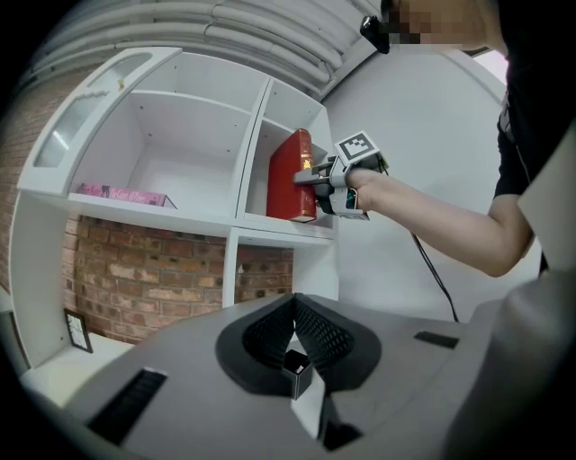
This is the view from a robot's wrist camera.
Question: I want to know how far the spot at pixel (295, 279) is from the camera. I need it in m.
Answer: 0.522 m.

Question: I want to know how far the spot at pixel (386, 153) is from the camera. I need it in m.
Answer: 0.563 m.

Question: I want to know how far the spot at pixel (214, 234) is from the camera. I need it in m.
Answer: 0.411 m.

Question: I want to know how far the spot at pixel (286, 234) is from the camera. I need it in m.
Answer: 0.310 m.

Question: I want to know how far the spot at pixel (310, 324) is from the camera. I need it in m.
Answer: 0.081 m.

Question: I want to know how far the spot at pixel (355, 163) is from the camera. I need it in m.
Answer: 0.220 m.

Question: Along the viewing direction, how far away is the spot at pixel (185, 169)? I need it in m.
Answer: Roughly 0.410 m from the viewpoint.

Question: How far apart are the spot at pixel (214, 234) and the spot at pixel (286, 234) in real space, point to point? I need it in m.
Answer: Best guess: 0.260 m.

